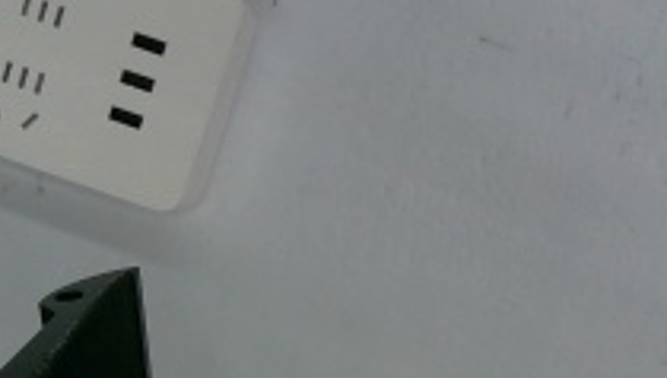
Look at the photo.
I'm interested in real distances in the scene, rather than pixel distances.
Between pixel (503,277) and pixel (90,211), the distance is 172mm.
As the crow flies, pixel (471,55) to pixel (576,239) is 85mm.
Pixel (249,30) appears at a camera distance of 269mm.
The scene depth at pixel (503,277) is 277mm.
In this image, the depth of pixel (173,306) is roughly 284mm.
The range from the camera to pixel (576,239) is 276mm.
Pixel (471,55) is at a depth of 279mm.
